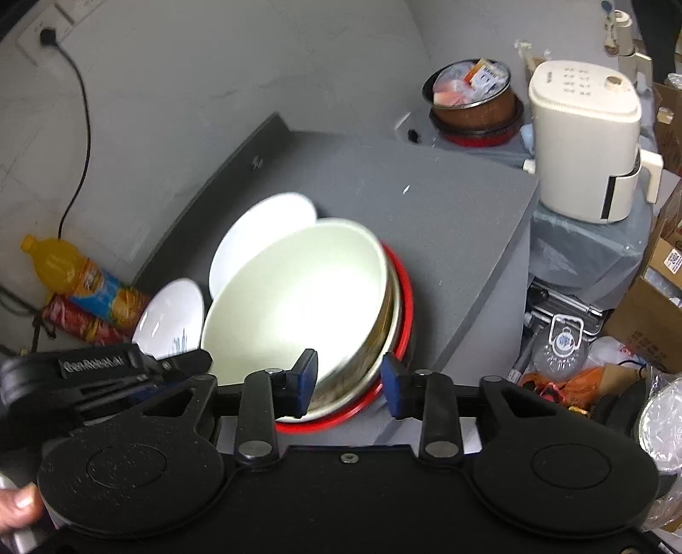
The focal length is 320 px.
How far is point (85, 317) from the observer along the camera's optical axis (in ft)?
1.319

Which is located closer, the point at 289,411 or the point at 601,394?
the point at 289,411

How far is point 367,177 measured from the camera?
1.286ft

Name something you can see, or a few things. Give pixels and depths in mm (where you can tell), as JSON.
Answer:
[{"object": "pale green bowl", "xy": [299, 294]}, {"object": "power cord", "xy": [89, 140]}, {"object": "white appliance", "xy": [584, 140], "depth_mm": 323}]

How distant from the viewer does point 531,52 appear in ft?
1.444

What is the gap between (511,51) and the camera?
57.5 centimetres

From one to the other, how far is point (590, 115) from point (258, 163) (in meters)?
0.567

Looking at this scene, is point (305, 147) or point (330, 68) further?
point (330, 68)

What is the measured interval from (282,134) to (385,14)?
0.461 metres

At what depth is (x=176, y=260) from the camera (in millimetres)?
531

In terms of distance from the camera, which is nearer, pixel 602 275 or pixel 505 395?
pixel 505 395

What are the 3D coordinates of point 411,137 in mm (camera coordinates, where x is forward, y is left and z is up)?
(832, -174, 409)

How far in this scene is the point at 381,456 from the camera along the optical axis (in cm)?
5.5

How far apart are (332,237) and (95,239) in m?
0.477

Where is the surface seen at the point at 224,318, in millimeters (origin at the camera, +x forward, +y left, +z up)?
(216, 92, -28)

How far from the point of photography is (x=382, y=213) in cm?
34.8

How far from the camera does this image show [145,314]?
435 millimetres

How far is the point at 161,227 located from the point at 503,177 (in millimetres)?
553
